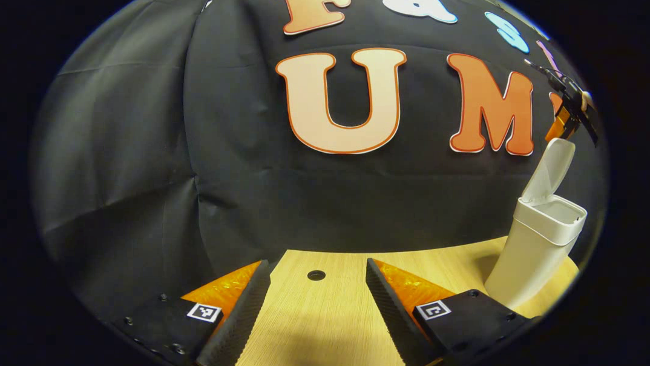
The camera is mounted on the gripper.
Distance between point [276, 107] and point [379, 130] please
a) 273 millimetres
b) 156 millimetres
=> a)
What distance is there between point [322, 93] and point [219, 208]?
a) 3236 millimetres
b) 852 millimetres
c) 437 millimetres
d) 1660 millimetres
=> c)
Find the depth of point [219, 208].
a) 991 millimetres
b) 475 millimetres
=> b)
